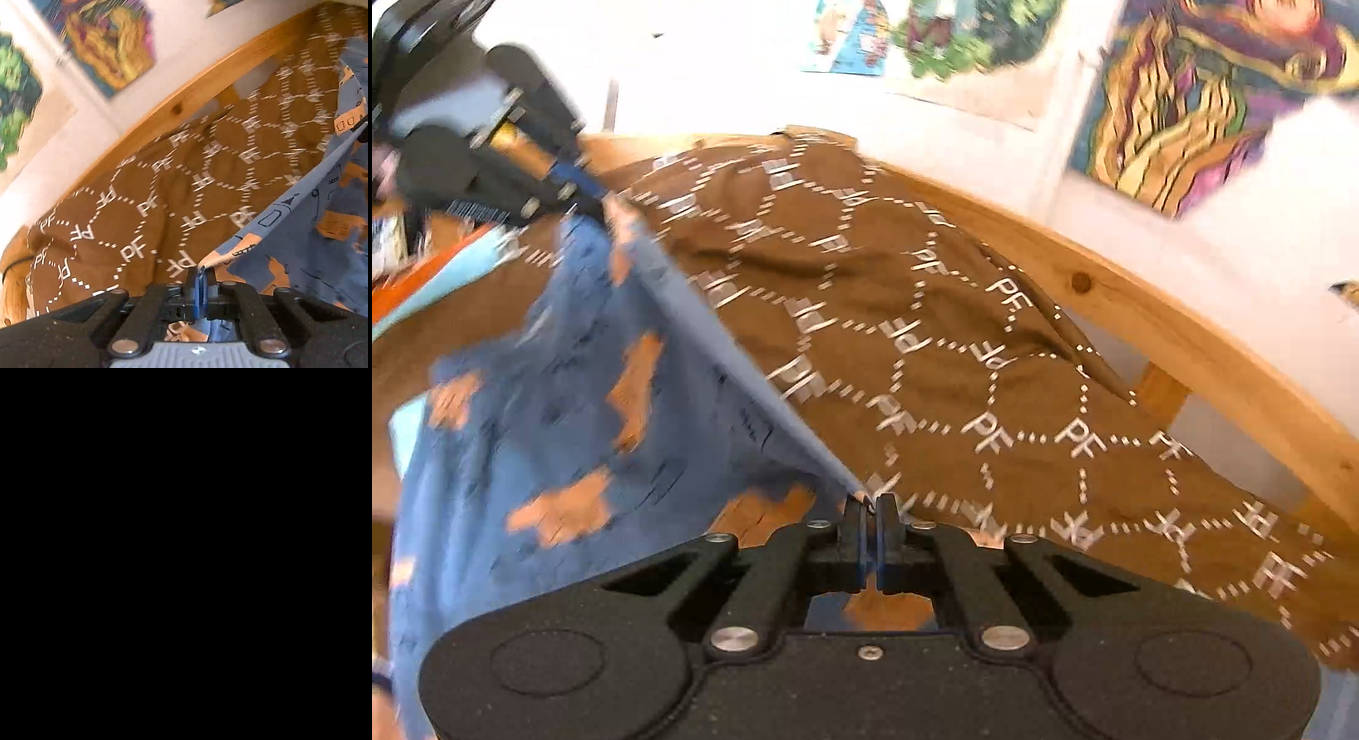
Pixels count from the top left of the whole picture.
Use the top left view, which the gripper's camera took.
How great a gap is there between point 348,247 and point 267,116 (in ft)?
0.978

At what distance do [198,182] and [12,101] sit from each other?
40.9cm

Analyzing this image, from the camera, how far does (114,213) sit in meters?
0.338

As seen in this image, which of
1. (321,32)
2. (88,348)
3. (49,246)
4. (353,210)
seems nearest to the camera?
(88,348)

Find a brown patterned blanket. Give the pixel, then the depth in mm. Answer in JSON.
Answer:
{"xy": [197, 167], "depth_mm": 408}

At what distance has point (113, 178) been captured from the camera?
38.6cm

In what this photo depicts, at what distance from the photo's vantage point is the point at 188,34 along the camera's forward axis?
0.504 meters

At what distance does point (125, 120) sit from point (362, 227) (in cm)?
47.5

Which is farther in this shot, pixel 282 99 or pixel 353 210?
pixel 282 99

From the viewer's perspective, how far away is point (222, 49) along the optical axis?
543mm

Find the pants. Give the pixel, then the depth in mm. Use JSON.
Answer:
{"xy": [350, 275], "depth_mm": 226}

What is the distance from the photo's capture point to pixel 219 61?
1.604 feet

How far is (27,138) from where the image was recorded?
446 millimetres

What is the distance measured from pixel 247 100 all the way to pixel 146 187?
0.279 meters

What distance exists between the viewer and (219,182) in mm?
383

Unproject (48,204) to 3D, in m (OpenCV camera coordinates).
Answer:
(-0.304, 0.037, 0.506)

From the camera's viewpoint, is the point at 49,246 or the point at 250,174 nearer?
the point at 49,246

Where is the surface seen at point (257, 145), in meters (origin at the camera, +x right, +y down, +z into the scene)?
(0.127, -0.070, 0.429)

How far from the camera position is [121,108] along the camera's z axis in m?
0.508
